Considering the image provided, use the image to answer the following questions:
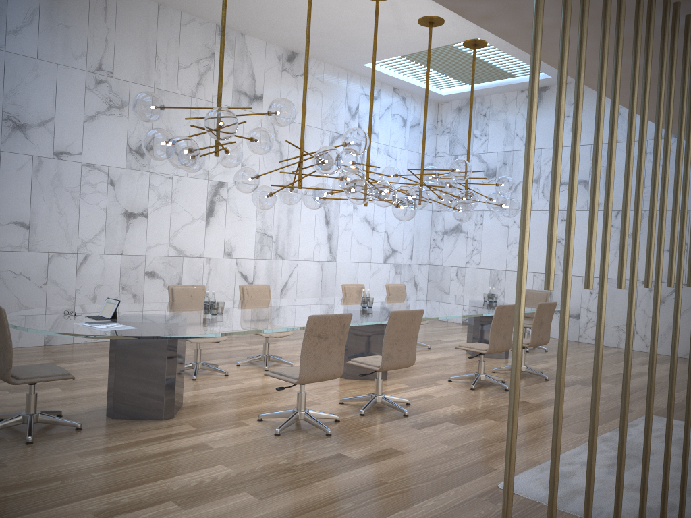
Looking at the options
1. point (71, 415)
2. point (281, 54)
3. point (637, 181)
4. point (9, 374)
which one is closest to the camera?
point (637, 181)

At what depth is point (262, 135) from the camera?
6092 millimetres

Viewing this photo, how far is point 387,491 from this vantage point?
3830 mm

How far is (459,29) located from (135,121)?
5085mm

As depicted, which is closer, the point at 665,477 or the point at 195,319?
the point at 665,477

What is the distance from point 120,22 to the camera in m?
8.48

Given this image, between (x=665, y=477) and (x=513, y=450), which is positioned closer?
(x=513, y=450)

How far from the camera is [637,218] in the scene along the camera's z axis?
1.90 m

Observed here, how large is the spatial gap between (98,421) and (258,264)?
18.6 ft

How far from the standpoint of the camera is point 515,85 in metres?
12.0

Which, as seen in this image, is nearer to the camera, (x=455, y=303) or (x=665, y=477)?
(x=665, y=477)

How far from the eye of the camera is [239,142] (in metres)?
10.0

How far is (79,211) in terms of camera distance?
823 centimetres

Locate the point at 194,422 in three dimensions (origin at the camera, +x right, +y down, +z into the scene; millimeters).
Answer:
(-1274, 1376, 5033)

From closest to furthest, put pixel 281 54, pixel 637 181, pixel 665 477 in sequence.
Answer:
pixel 637 181 → pixel 665 477 → pixel 281 54

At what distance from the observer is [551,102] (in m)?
11.9

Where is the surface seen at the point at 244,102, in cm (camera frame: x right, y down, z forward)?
(-169, -262, 1005)

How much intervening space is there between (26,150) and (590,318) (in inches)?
383

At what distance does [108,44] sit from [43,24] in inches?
33.7

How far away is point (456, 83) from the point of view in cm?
1254

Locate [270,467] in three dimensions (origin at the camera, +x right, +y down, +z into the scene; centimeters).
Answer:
(-51, 144, 412)

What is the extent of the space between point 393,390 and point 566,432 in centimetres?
191

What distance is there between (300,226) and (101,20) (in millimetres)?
4645
